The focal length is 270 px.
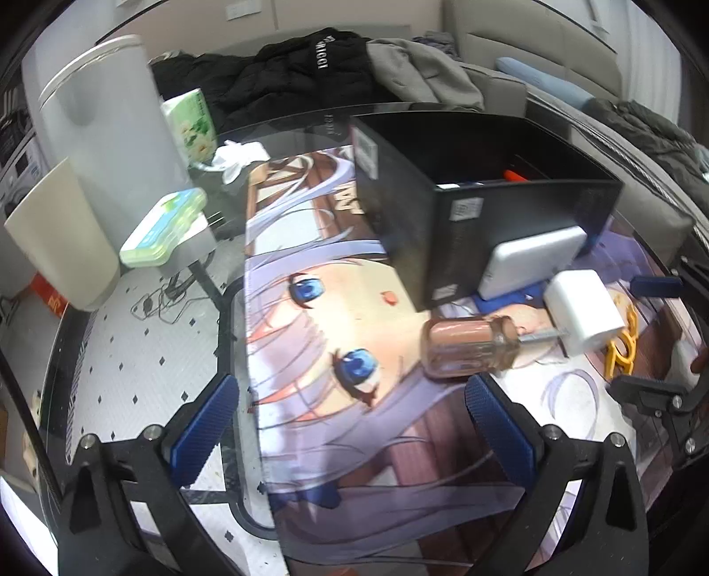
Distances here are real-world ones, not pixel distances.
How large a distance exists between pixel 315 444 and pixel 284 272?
10.7 cm

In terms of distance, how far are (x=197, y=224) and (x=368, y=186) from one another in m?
0.135

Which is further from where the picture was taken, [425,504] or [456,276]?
[456,276]

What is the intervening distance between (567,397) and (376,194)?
0.161 meters

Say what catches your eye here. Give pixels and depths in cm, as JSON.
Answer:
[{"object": "mat", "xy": [310, 337], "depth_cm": 14.0}, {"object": "screwdriver", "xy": [470, 348], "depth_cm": 10.4}]

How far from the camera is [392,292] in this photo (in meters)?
0.155

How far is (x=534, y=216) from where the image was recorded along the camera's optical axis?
0.362 ft

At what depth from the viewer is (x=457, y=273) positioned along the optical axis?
0.415 feet

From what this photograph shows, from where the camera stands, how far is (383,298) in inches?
5.99

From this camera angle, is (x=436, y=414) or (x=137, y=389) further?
(x=137, y=389)

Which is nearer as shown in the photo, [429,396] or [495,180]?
[429,396]

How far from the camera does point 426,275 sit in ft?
0.399

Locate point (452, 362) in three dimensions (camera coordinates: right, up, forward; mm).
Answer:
(42, -28, 106)

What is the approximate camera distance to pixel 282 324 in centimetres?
14.6

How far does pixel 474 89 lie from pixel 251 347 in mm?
963

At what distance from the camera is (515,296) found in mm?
146

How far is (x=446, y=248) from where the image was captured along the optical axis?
4.35 inches

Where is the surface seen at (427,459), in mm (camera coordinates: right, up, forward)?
(32, -70, 97)
